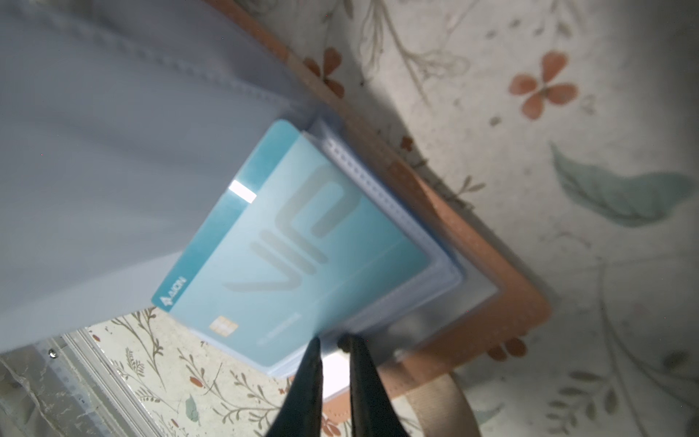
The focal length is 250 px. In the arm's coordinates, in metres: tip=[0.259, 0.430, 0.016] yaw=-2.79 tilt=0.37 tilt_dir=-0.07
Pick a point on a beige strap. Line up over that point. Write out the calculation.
Beige strap: at (438, 401)
Where the gripper would land: (340, 354)
Offset right in the picture ≈ 0.037 m
Offset up in the picture ≈ -0.009 m
Picture right, in the arm's axes = (cos(yaw), sin(yaw)) = (cos(-2.79), sin(-2.79)) = (-0.939, -0.344)
Picture up, in the arm's axes = (-sin(yaw), cos(yaw)) = (0.344, -0.939)
Move = offset right * picture right + offset up * picture up = 0.037 * (-0.939, -0.344) + (-0.009) * (0.344, -0.939) = (-0.038, -0.004) m
Target = tip + move = (0.259, 0.430) + (-0.038, -0.004) = (0.221, 0.426) m
Distance to move = sqrt((-0.038)^2 + (-0.004)^2) = 0.038 m
Lined up before moving (within 0.02 m)? 0.038 >= 0.02, so no
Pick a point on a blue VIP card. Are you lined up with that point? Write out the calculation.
Blue VIP card: at (295, 254)
Where the gripper would land: (340, 354)
Offset right in the picture ≈ -0.010 m
Offset up in the picture ≈ 0.044 m
Picture right, in the arm's axes = (cos(yaw), sin(yaw)) = (cos(-2.79), sin(-2.79)) = (-0.939, -0.344)
Picture up, in the arm's axes = (-sin(yaw), cos(yaw)) = (0.344, -0.939)
Move = offset right * picture right + offset up * picture up = -0.010 * (-0.939, -0.344) + 0.044 * (0.344, -0.939) = (0.025, -0.038) m
Target = tip + move = (0.259, 0.430) + (0.025, -0.038) = (0.284, 0.392) m
Distance to move = sqrt(0.025^2 + (-0.038)^2) = 0.045 m
Lined up (within 0.02 m)? 0.045 >= 0.02, so no
